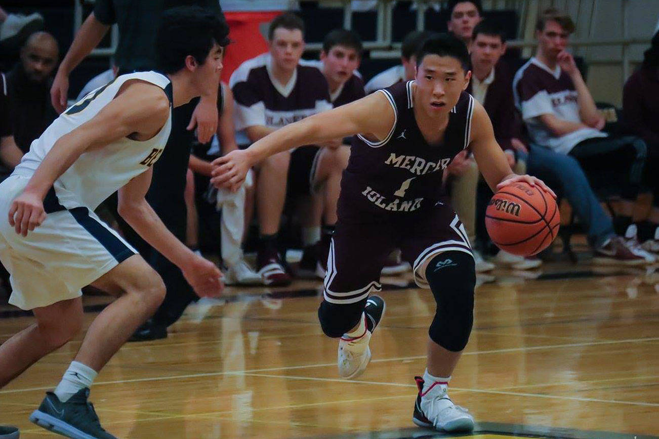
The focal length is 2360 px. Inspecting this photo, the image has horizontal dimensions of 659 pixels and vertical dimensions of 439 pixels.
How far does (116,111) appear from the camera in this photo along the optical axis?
298 inches

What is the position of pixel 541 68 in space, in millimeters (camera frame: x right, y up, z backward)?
(1683, 1204, -18766)

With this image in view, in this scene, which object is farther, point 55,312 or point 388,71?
point 388,71

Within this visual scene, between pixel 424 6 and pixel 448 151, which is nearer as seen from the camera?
pixel 448 151

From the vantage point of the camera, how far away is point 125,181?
796 centimetres

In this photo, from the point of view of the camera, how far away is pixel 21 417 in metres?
8.62

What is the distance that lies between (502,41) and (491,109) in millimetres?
553

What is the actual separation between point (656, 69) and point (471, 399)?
11.0 m

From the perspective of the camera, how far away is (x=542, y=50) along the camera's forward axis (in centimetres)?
1883

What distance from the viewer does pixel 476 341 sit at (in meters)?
11.9

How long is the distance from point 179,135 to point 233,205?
4.79 metres

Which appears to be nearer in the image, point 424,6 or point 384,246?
point 384,246

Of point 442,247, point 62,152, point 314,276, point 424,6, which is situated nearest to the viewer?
point 62,152

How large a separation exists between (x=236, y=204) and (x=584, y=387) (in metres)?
6.85

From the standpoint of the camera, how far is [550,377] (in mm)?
9937

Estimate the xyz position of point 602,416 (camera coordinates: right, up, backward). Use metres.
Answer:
(0.96, -0.69, -8.29)

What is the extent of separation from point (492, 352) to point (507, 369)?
92 centimetres

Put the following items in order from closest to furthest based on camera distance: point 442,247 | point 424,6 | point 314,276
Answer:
point 442,247
point 314,276
point 424,6

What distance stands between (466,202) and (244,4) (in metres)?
2.31

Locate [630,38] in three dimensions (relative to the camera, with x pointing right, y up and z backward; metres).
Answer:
(2.86, 1.72, -22.44)

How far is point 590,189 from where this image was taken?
18406 millimetres

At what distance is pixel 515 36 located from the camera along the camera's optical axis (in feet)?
72.2

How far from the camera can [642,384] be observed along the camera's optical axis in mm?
9570
